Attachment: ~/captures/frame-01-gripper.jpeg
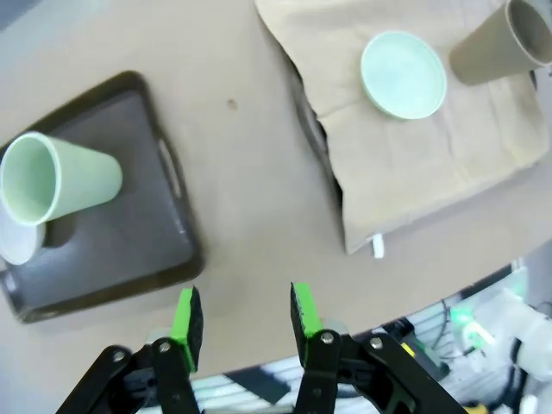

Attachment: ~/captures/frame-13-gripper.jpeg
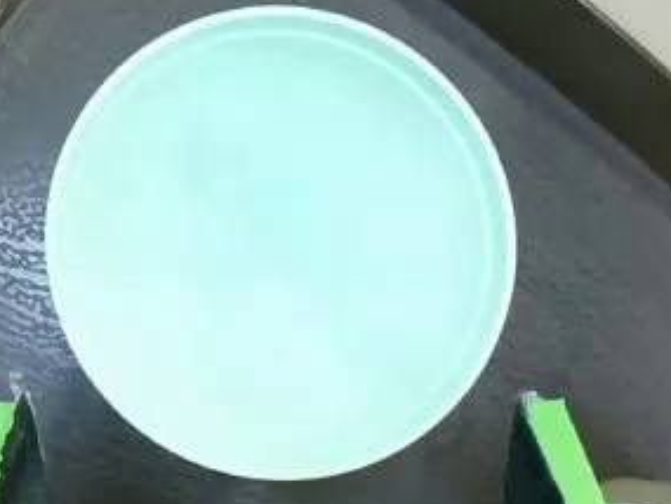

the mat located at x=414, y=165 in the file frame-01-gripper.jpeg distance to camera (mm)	383
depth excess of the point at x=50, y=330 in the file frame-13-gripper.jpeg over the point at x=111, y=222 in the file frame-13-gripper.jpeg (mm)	43
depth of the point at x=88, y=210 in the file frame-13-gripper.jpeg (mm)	187
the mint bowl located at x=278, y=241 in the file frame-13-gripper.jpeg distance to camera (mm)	205
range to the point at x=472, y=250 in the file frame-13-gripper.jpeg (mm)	209
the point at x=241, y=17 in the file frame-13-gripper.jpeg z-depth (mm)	196
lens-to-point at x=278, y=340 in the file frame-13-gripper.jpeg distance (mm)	202
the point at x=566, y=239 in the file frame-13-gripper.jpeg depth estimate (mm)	272
